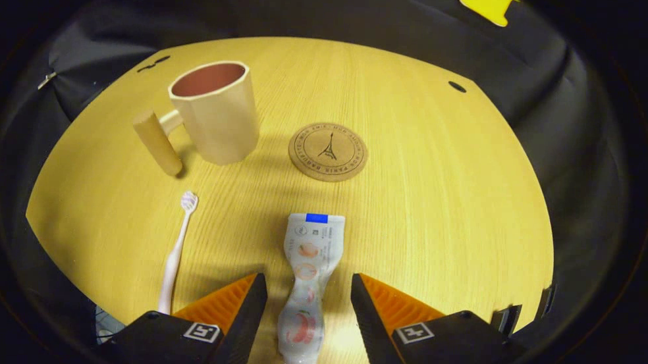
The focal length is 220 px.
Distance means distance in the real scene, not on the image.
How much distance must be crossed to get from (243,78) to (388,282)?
24.9cm

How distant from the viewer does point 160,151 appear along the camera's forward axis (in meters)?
0.152

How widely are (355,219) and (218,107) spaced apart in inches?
6.86

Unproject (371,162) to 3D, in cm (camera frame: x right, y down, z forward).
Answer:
(5.7, -2.7, 24.6)

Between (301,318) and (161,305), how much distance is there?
5.59 inches

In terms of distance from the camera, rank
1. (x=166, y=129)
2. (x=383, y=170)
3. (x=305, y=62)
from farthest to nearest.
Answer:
(x=305, y=62) > (x=383, y=170) > (x=166, y=129)

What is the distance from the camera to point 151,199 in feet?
0.608

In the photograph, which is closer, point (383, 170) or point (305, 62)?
point (383, 170)

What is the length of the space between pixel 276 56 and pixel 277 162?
348mm

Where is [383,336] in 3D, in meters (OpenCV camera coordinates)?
(0.030, 0.080, 0.070)

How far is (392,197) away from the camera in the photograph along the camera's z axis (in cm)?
22.4

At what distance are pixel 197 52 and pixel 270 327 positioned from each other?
0.696m

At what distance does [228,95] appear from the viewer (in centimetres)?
15.0

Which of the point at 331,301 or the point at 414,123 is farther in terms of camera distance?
the point at 414,123

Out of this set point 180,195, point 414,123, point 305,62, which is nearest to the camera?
point 180,195

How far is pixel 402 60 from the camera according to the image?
0.446 m

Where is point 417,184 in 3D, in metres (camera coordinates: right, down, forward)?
(0.114, 0.003, 0.237)

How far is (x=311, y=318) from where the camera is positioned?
122 mm

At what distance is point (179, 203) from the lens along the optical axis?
19.0 cm

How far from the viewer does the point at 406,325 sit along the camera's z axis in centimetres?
7.4

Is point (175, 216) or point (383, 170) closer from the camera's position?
point (175, 216)

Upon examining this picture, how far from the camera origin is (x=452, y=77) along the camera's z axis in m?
0.460

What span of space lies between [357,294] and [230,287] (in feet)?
0.283
